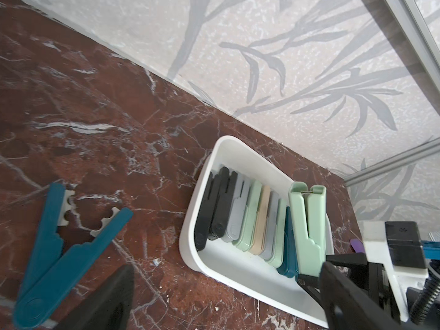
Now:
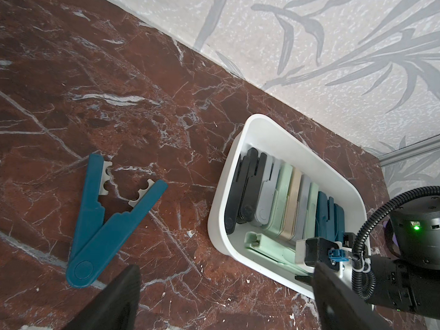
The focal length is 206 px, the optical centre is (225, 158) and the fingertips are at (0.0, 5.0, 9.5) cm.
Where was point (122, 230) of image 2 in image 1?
[81, 262]
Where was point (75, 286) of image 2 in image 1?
[23, 328]
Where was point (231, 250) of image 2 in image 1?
[202, 267]
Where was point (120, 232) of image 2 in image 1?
[79, 264]
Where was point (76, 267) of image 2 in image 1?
[26, 306]
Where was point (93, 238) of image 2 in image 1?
[48, 273]
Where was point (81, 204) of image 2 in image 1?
[36, 236]
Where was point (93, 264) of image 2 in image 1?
[46, 301]
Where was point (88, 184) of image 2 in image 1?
[46, 214]
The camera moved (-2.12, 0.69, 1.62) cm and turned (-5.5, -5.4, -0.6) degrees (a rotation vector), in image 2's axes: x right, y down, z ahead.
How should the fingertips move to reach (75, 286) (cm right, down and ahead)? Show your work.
Same point in image 1: (23, 328)
Lens distortion: small
With the camera's turn undone = (23, 328) rotated by (5.5, 5.4, 0.6) degrees = (68, 284)
Parallax in x = 68 − 75 = -7 px, too small to triangulate
Estimated depth ≈ 20.6 cm
Right of the camera ≈ -15.1 cm
Down from the camera ≈ 12.0 cm
From the fingertips = (right, down, depth) − fingertips = (-15.1, 12.0, 20.6) − (0.0, 5.0, 9.5) = (-15.1, 7.0, 11.1) cm
Is that point where the fingertips would close? no
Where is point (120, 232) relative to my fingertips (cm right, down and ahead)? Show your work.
Same point in image 1: (79, 264)
Lens distortion: small
With the camera's turn undone = (79, 264) rotated by (5.5, 5.4, 0.6) degrees = (111, 234)
Parallax in x = 111 − 120 = -9 px, too small to triangulate
Estimated depth ≈ 24.2 cm
Right of the camera ≈ -12.4 cm
Down from the camera ≈ 8.1 cm
From the fingertips = (right, down, depth) − fingertips = (-12.4, 8.1, 24.2) − (0.0, 5.0, 9.5) = (-12.4, 3.1, 14.7) cm
Is that point where the fingertips would close? no
